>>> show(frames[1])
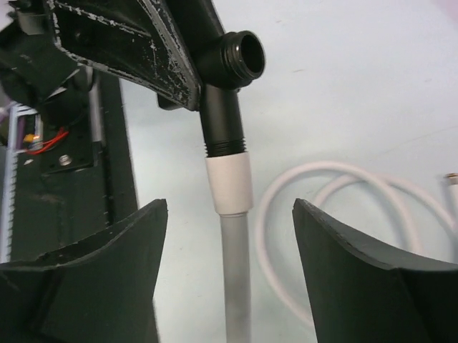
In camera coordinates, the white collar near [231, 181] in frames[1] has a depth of 0.130 m.
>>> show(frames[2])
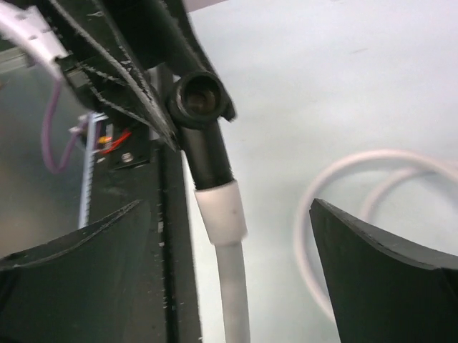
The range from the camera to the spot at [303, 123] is 0.412 m.
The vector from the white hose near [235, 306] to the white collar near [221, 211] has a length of 0.053 m.
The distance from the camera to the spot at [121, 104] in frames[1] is 0.455 m.
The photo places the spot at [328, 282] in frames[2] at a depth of 0.125 m.
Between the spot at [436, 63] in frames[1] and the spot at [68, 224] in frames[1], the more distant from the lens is the spot at [436, 63] in frames[1].
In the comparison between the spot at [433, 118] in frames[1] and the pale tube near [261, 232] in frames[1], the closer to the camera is the pale tube near [261, 232] in frames[1].
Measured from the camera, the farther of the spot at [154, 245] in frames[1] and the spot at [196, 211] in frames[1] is the spot at [196, 211] in frames[1].
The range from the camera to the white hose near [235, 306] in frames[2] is 0.144 m.
